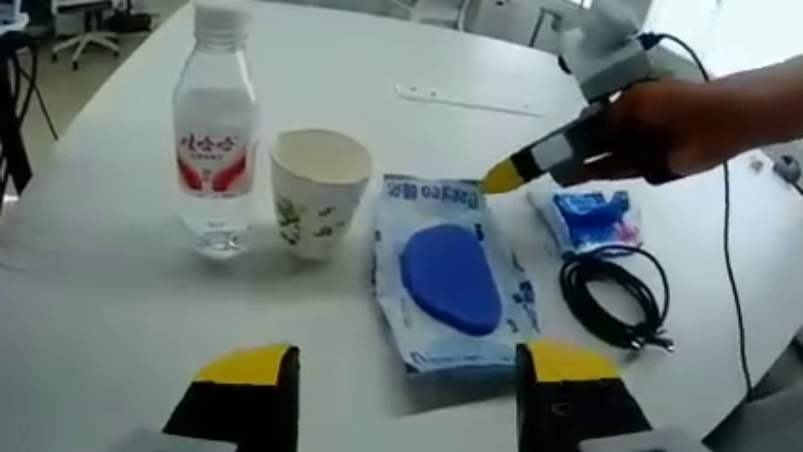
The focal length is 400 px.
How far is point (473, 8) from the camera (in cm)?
328.0
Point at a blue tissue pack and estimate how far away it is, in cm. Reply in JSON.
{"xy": [454, 291], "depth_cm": 28.8}
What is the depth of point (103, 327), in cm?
18.8
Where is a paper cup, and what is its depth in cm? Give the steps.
Position in the image: (317, 166)
Opposite edges: (320, 130), (320, 259)
Span in pixels = 259 - 130 = 129 px
Real span ≈ 9.5 cm
Distance from the camera = focal length · real span / span in pixels = 400 · 9.5 / 129 = 29.5 cm
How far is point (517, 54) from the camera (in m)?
1.163
